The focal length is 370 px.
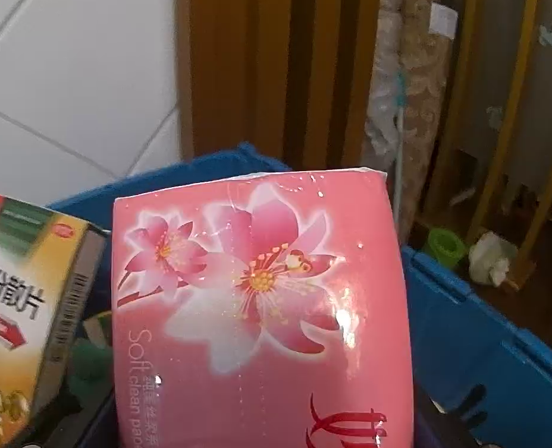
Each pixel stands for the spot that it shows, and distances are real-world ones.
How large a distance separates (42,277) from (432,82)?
111.1cm

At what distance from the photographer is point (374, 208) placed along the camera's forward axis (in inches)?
3.92

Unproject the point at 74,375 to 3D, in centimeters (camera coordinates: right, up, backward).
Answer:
(-21.7, -15.6, -32.7)

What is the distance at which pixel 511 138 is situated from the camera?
997 mm

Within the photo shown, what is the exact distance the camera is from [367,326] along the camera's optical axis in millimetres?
88

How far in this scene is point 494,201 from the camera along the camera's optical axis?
3.790ft

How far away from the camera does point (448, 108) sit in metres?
1.144

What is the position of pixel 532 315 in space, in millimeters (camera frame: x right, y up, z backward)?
(1354, -425, -1540)

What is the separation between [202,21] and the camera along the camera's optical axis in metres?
0.601

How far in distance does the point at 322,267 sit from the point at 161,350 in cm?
4.8

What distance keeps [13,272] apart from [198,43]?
0.617 metres

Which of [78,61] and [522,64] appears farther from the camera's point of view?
[522,64]

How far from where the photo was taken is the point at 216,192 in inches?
4.11

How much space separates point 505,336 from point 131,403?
0.282 meters

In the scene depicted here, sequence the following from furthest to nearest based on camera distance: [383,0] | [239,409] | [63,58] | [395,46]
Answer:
1. [395,46]
2. [383,0]
3. [63,58]
4. [239,409]

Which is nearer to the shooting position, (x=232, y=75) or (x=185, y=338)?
(x=185, y=338)

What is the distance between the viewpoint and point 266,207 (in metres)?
0.101

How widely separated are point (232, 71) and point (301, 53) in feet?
0.516

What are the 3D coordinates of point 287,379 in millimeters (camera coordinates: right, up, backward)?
(3, -38, -85)

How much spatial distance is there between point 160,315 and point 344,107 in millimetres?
879

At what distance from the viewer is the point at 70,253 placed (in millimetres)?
120

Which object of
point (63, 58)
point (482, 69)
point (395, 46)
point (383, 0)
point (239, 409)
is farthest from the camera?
point (482, 69)

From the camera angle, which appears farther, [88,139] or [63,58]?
[88,139]
